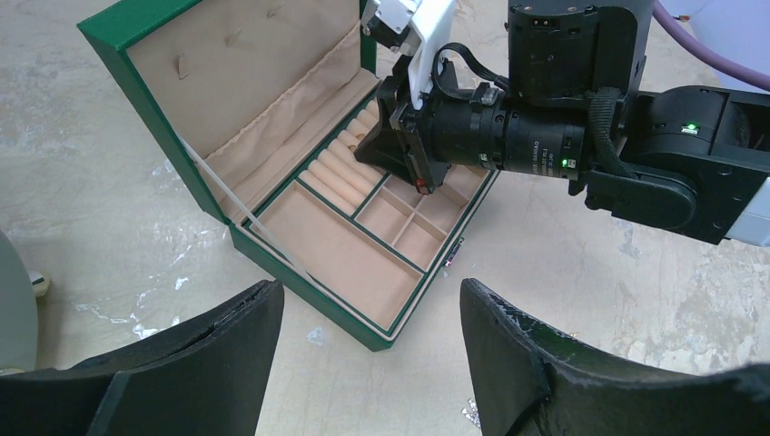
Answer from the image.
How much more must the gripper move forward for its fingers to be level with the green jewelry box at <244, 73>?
roughly 19cm
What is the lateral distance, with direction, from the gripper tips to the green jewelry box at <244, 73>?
10cm to the left
